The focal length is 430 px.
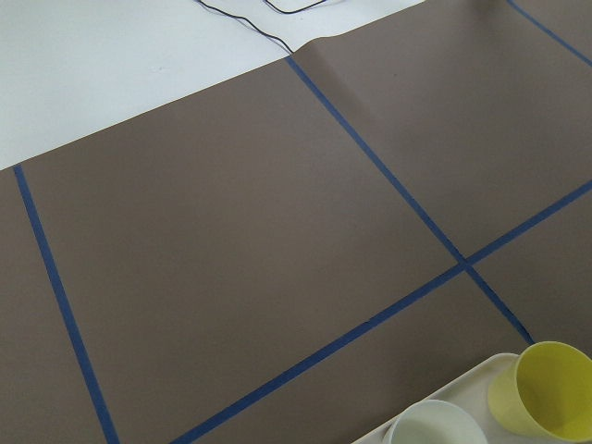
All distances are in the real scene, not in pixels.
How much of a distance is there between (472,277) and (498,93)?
299 millimetres

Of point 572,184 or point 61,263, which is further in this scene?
point 572,184

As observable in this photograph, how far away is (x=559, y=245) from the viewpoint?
50.0cm

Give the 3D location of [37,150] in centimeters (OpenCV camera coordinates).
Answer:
(-41.4, -11.9, 68.5)

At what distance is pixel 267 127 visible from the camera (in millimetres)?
581

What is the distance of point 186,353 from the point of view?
0.434m

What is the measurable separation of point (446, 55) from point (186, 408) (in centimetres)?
60.1

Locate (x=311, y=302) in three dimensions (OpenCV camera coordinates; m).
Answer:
(0.016, 0.083, 0.462)

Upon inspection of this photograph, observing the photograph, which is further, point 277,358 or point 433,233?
point 433,233

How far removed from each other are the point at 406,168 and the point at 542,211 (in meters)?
0.170

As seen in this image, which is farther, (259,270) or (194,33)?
(194,33)

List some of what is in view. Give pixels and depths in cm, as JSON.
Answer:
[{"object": "yellow cup", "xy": [549, 388], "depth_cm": 39.2}]

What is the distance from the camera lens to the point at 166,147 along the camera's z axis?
1.841ft

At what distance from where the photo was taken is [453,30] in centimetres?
68.4

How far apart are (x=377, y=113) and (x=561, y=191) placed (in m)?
0.254

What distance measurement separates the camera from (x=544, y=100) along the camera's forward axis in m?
0.613

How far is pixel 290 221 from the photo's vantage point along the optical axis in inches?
20.08

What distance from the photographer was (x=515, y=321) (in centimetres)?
45.5
